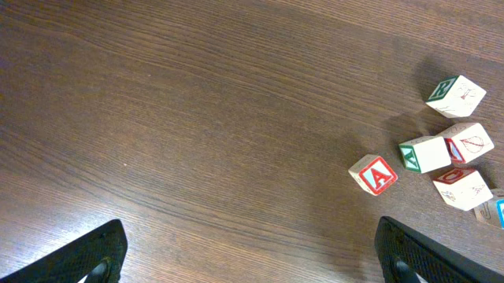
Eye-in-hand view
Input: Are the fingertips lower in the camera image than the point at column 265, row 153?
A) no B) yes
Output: B
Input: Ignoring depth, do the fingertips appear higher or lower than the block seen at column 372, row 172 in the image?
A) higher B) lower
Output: B
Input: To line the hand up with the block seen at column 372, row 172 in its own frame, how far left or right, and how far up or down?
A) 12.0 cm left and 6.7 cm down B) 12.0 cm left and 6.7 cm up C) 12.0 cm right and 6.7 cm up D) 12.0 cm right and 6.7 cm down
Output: D
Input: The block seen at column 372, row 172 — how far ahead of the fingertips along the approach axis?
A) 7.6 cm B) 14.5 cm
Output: B
